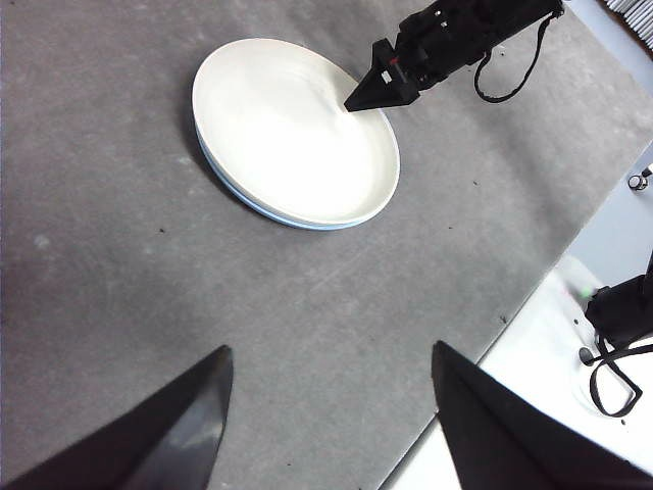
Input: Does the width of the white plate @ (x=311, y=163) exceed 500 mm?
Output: No
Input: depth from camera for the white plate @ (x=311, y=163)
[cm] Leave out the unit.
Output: 44.7
